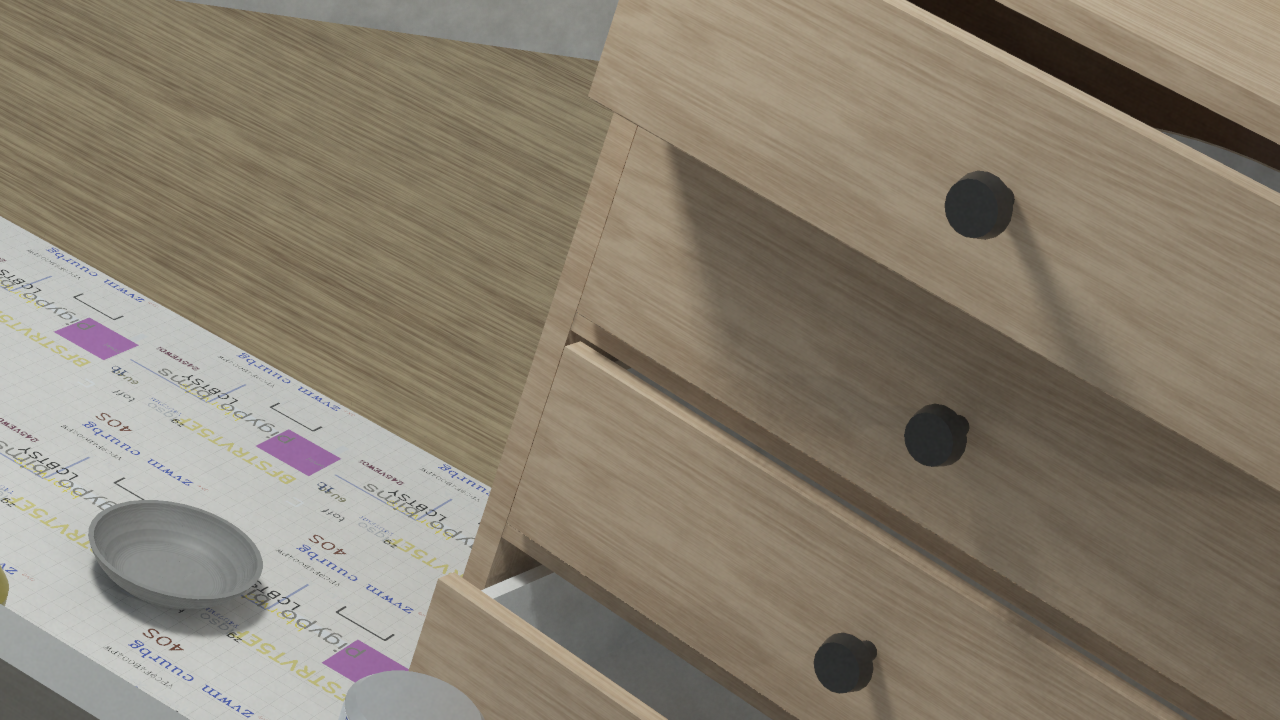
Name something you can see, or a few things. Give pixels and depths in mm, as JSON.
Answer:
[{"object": "bowl", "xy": [174, 554], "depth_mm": 1482}]

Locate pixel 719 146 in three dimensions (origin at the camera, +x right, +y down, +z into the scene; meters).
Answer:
(0.034, -0.092, 1.172)

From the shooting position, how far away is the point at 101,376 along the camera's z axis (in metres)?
1.639

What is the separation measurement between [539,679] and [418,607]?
236mm

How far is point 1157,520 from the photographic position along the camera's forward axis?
114.3 cm

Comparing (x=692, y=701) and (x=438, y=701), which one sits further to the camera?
(x=692, y=701)

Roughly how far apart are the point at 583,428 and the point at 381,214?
2340mm

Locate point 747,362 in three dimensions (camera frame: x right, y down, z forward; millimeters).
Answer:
(49, 1, 1247)

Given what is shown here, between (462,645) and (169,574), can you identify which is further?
(169,574)

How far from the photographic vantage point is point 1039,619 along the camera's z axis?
1.199m

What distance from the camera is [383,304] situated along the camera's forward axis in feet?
11.081

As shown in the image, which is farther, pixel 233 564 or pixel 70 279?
pixel 70 279

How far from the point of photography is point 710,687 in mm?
1504

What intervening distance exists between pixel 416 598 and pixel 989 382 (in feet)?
1.520

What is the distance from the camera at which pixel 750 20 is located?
115.1 centimetres

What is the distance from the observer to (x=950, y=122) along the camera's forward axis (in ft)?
3.627

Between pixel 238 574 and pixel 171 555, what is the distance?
4.1 cm

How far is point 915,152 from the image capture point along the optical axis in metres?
1.118
